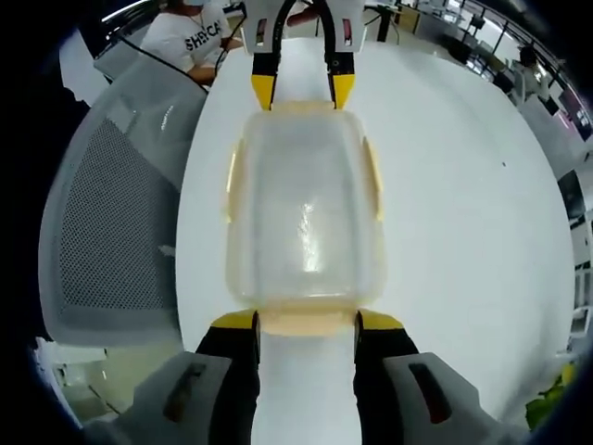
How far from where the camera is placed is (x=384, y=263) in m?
0.188

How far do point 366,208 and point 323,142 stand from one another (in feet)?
0.297

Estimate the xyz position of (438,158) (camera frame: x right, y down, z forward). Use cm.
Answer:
(20.0, -10.1, 22.9)

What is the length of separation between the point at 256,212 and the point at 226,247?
0.170 feet

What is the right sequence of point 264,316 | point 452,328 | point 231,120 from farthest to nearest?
1. point 231,120
2. point 452,328
3. point 264,316

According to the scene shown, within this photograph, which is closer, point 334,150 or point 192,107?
point 334,150

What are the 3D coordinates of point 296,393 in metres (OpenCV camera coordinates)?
(-0.008, 0.176, 0.150)

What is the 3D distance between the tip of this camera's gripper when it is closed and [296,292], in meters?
0.042

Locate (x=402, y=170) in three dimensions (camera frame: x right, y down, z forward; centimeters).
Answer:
(12.6, -7.1, 22.2)

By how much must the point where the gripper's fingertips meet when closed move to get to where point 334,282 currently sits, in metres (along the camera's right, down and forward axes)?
(0.016, -0.006, 0.040)

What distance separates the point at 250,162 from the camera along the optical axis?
214 millimetres

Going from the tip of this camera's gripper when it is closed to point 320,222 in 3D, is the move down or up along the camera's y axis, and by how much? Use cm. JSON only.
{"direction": "up", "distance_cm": 5.8}

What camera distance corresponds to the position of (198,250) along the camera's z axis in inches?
7.90

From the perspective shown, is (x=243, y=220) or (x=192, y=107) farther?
(x=192, y=107)

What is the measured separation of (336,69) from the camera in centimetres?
12.9

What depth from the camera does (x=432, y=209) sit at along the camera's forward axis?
205 millimetres

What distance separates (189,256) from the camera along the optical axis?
19.9cm

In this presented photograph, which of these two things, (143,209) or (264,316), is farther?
(143,209)

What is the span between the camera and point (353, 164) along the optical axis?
0.206 metres

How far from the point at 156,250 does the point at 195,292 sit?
0.270 feet

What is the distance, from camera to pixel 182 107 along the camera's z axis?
25.7cm

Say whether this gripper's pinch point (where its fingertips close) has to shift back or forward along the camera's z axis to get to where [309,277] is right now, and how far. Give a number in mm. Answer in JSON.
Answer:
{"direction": "forward", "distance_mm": 41}

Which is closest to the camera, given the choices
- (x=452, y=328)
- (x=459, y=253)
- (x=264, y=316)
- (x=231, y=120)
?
(x=264, y=316)

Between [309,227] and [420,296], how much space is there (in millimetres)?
143

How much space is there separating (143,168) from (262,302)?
24.1 cm

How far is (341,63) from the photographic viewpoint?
0.123m

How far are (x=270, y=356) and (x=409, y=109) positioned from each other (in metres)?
0.408
